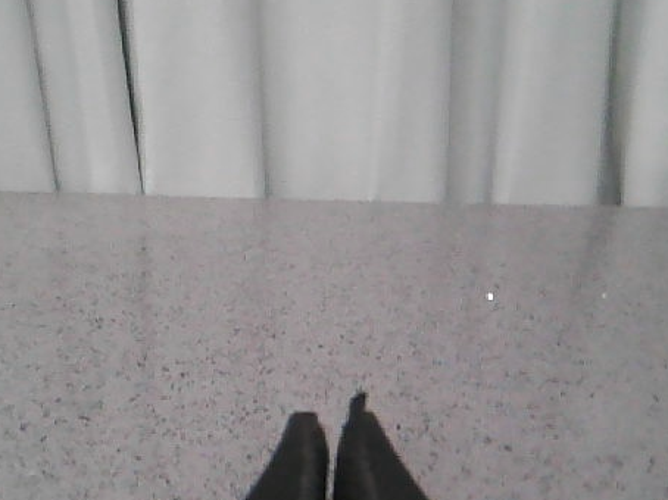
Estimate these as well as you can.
**Question:** What's the range from the camera to the spot at (131, 31)? Answer in cm. Just the number.
**Answer:** 58.0

**Question:** What's the as-the-crow-flies distance from the spot at (386, 180) to the spot at (268, 102)? Answer in cm. Just the number.
**Answer:** 12.3

**Question:** How far back is the spot at (521, 197) relative to the spot at (156, 291), as seen by the camera? Answer in cm. Just the number.
**Answer:** 19.5

**Question:** I'd like the distance from the camera to the spot at (581, 15). Answer in cm. Just the number.
**Answer:** 58.7

**Question:** How much distance lies between the spot at (131, 31) and the spot at (581, 15), point to point? Answer in cm. Just the number.
**Answer:** 35.9

**Question:** For this image, determine the depth of the spot at (386, 180). Answer in cm. Just the number.
**Answer:** 62.4

**Question:** Say the depth of the spot at (268, 102). Answer in cm. Just the number.
**Answer:** 63.3

